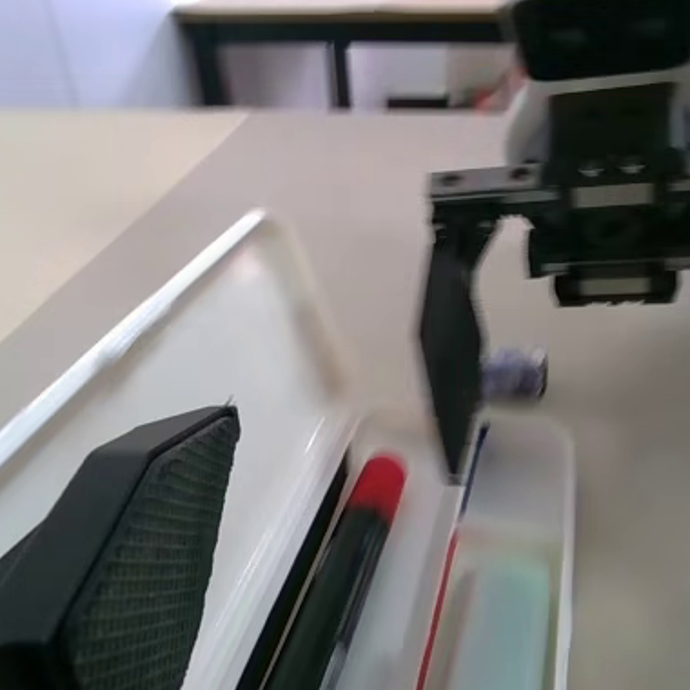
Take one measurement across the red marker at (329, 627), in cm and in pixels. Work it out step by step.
Actual span ~ 1.6 cm
Edge pixels: (298, 615), (351, 636)
Span in the image = sqrt((351 - 298)**2 + (636 - 615)**2) = 57 px
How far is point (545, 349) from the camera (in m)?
0.337
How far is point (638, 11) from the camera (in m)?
0.151
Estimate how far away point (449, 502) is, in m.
0.261
